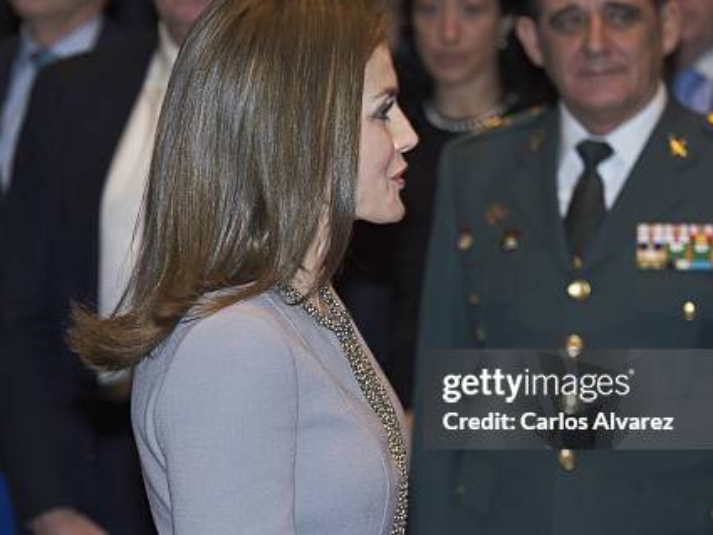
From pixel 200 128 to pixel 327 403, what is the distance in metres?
0.35

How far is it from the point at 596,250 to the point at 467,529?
580 mm

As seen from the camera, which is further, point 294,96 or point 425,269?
point 425,269

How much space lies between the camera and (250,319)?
4.04 metres

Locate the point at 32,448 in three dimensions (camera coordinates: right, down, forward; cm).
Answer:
(-63, 35, 705)

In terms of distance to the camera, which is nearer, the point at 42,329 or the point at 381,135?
the point at 381,135

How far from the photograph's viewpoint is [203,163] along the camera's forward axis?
416cm

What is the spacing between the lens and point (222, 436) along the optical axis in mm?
3908

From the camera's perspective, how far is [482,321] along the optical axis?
261 inches

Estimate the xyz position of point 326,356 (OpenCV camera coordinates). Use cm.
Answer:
(-4, 11, 443)

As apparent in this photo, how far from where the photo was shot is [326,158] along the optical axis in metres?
4.18

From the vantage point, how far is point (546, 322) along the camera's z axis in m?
6.46

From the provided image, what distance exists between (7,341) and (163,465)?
119 inches

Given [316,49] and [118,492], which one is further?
[118,492]

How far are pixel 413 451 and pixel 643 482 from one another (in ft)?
1.87

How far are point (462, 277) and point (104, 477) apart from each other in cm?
91

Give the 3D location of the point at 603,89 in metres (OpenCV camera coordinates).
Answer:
(0.44, -0.32, 6.56)

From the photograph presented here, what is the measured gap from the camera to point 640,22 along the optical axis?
6.66 metres

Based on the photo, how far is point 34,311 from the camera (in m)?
7.10

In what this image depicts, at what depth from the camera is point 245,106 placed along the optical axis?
4.13 metres

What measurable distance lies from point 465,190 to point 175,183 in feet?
8.81
